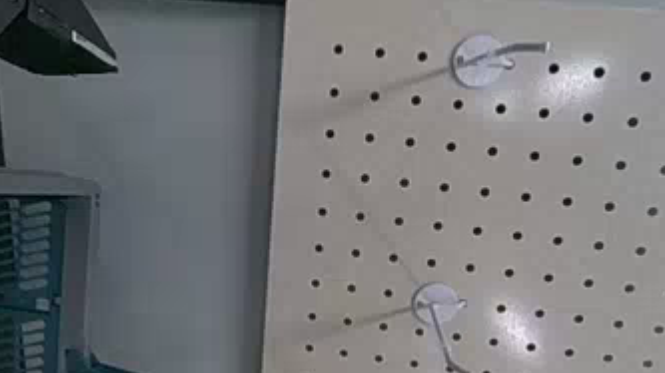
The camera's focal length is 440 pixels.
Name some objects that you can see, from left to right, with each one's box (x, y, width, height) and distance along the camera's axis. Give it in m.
1. white plastic object: [411, 283, 56, 44], 0.334 m
2. white pegboard hook: [451, 34, 98, 54], 0.285 m

